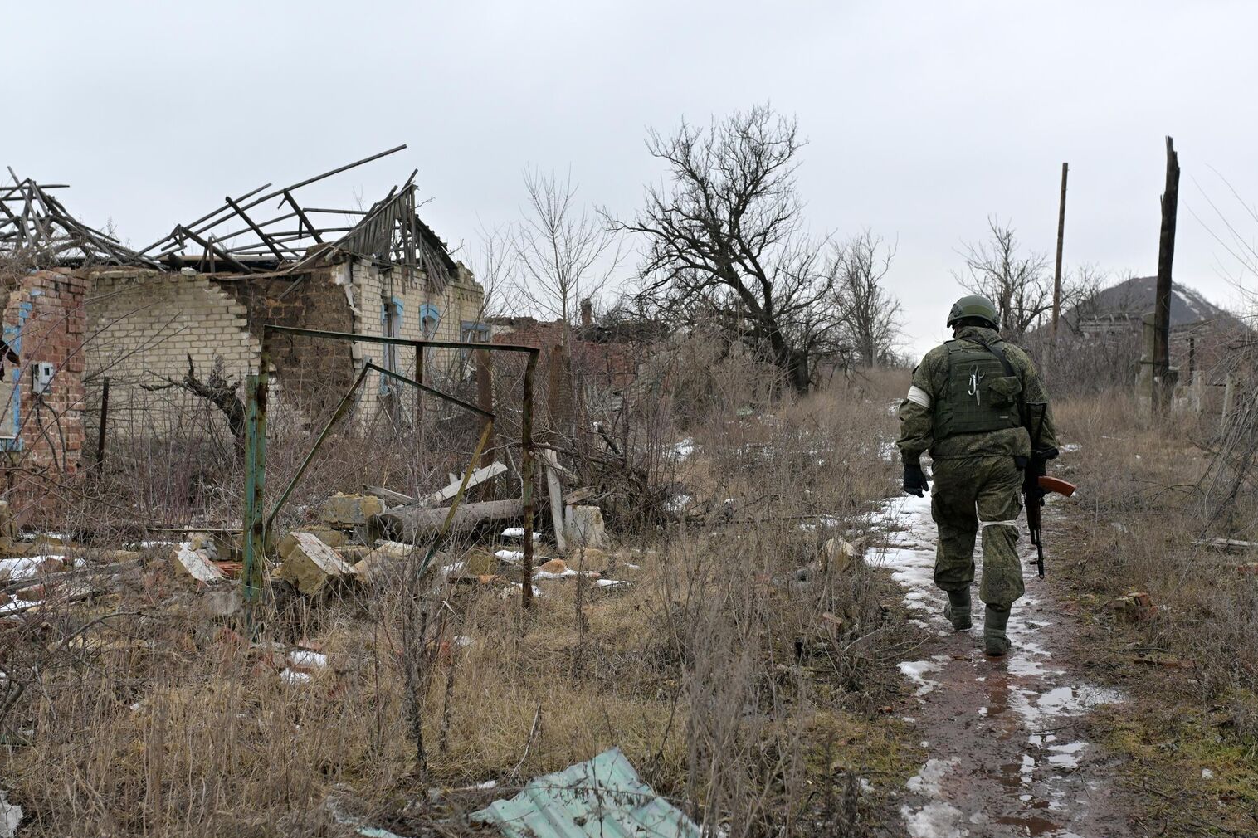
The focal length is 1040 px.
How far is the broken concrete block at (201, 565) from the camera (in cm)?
591.4
